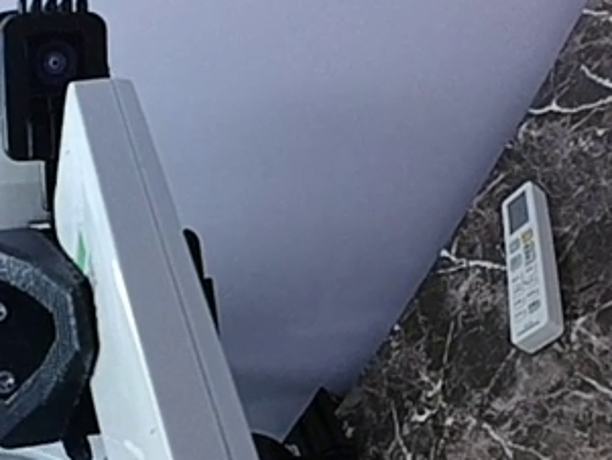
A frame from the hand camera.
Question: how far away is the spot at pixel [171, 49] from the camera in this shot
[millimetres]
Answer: Maybe 604 millimetres.

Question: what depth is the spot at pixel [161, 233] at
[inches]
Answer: Its depth is about 5.2 inches.

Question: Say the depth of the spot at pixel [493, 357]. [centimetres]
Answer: Its depth is about 51.0 centimetres.

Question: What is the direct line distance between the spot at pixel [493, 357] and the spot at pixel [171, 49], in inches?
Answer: Around 14.8 inches, point to point.

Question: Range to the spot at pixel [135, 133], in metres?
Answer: I'd estimate 0.148 metres.

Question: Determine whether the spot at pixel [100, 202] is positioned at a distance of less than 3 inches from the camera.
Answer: no

